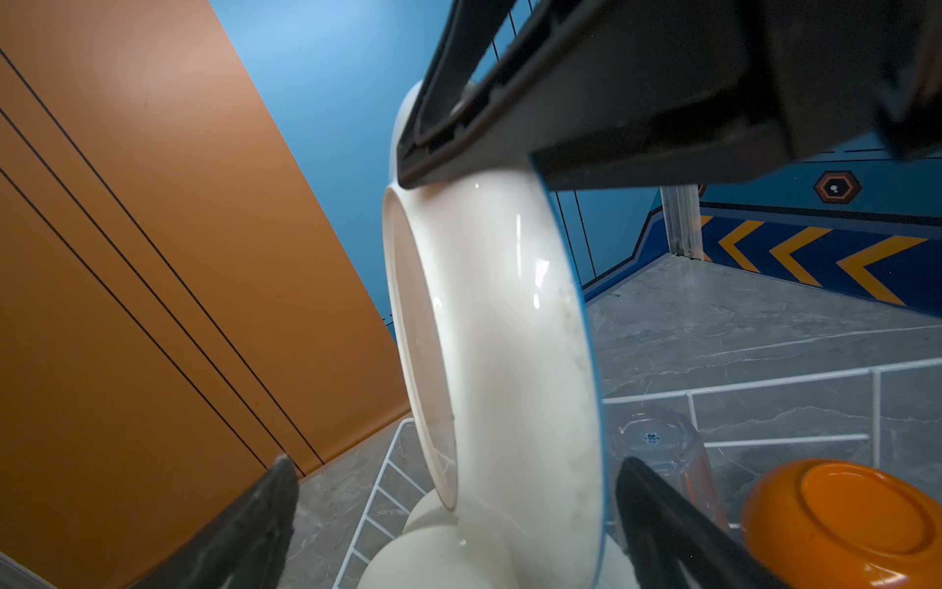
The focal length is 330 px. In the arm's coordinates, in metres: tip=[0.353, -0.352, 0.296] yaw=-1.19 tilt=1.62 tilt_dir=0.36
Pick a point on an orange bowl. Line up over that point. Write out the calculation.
Orange bowl: at (839, 526)
Spot straight below the gripper: (456, 479)
Error right in the picture ≈ 0.179 m
Error up in the picture ≈ 0.064 m (as if seen from straight overhead; perspective puts the point's pixel below the landing spot)
Picture right, in the arm's axes = (cos(yaw), sin(yaw)) = (cos(-1.19), sin(-1.19)) = (0.372, -0.928)
Picture up, in the arm's axes = (-sin(yaw), cos(yaw)) = (0.928, 0.372)
Move = error right × picture right + error up × picture up = 0.179 × (0.372, -0.928) + 0.064 × (0.928, 0.372) = (0.126, -0.142) m
New position = tip + move = (0.353, -0.352) + (0.126, -0.142) = (0.479, -0.494) m
Length of the move = √(0.126² + (-0.142)²) = 0.190 m
Already lined up (within 0.02 m)? 0.190 ≥ 0.02, so no
